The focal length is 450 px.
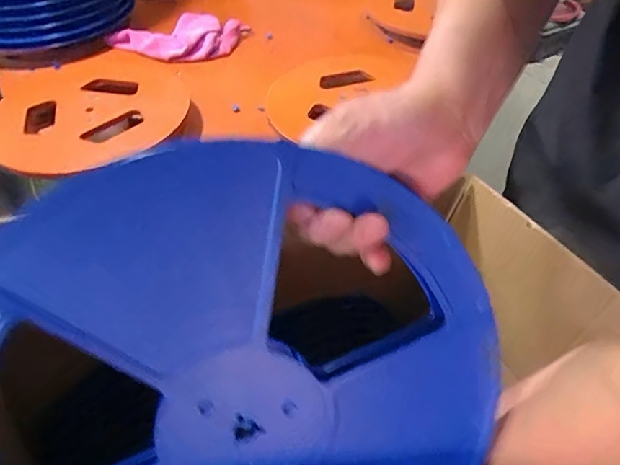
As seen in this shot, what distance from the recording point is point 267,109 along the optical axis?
67.2cm

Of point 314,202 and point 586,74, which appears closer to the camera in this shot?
point 314,202

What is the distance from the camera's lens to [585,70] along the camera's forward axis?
1.600ft

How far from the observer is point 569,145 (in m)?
0.505

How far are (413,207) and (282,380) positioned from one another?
0.124m

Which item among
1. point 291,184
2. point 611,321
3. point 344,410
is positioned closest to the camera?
point 291,184

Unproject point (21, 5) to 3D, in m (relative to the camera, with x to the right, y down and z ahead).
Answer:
(-0.465, -0.366, 0.726)

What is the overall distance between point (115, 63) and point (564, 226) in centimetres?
76.8

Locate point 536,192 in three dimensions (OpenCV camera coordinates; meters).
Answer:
(0.263, -0.047, 0.527)

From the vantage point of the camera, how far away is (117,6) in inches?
33.39

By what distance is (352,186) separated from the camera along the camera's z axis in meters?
0.242

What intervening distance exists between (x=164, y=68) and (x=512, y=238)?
2.138ft

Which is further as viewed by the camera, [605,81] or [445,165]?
[605,81]

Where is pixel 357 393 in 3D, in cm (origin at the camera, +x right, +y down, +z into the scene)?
(2.9, 9.8, 27.5)

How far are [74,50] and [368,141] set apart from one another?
0.778 meters

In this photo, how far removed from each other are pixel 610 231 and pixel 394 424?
0.345m

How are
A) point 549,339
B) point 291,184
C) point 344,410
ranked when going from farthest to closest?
point 549,339 → point 344,410 → point 291,184

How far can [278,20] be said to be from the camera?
1122 mm

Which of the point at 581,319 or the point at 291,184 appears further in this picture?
the point at 581,319

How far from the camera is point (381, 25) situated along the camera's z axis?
36.14 inches

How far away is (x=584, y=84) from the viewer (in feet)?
1.602

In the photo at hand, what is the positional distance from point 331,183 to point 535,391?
206mm

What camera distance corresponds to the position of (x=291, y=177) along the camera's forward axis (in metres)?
0.232
